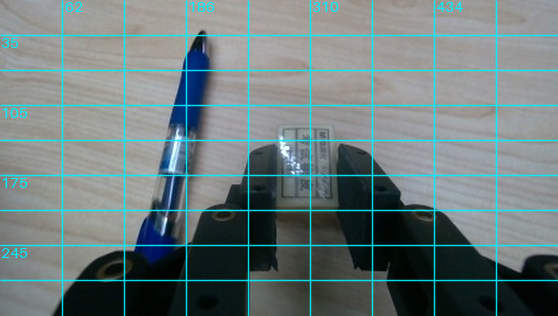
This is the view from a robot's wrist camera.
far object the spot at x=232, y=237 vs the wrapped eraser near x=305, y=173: wrapped eraser near x=305, y=173
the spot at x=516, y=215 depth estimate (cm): 10.7
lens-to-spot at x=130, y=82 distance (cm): 13.7
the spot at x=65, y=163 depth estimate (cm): 12.2
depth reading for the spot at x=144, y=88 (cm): 13.5
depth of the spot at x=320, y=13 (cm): 15.0
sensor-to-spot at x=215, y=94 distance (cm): 13.3
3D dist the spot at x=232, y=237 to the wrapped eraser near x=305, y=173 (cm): 3.8
